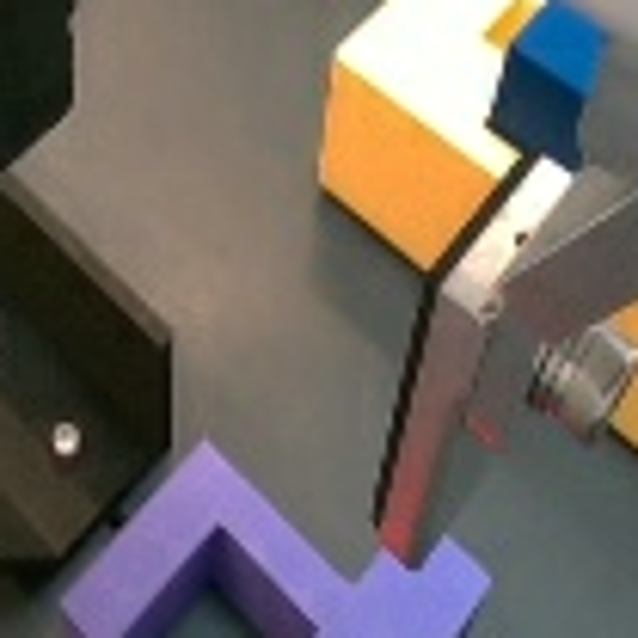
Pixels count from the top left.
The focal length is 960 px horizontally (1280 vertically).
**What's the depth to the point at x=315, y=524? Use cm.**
Approximately 34.5 cm

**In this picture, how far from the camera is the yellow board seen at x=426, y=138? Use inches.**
Approximately 15.1 in

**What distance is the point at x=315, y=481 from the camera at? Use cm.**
Approximately 35.5 cm

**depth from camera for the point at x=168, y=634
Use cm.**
Approximately 31.4 cm

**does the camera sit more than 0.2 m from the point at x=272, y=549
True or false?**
True

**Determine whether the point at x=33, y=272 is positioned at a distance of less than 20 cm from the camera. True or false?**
False

